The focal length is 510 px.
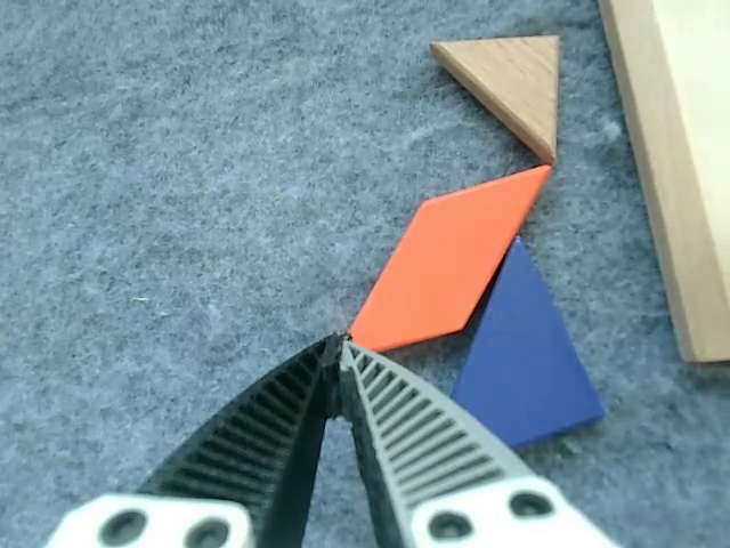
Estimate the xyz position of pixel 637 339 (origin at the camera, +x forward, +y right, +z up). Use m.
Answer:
(0.129, 0.068, -0.016)

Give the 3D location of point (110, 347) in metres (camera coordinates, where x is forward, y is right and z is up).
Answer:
(0.158, -0.078, -0.023)

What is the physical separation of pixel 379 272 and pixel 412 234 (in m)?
0.02

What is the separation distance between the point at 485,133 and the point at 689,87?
2.07 inches

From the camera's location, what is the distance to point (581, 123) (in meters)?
0.14

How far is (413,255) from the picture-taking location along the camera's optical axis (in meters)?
0.13

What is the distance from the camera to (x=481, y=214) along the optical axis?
132 mm

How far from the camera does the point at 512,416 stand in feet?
0.41

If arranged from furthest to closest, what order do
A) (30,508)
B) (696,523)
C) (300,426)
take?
(30,508), (696,523), (300,426)

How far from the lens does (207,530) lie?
7.2 cm

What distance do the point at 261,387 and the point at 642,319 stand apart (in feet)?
0.31

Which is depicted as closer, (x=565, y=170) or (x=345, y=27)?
(x=565, y=170)

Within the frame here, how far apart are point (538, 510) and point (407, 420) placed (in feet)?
0.09

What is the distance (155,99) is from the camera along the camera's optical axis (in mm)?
168

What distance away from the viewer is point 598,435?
0.417ft

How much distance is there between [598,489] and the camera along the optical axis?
0.411 feet

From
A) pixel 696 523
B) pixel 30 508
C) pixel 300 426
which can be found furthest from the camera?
pixel 30 508

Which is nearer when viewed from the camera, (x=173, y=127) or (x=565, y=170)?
(x=565, y=170)

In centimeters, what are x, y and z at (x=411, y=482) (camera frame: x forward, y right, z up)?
(8.1, 0.7, -3.3)

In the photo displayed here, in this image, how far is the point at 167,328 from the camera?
0.15 meters

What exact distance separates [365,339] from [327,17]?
0.10 m

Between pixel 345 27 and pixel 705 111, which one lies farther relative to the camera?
pixel 345 27

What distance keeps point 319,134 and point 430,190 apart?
0.04 metres
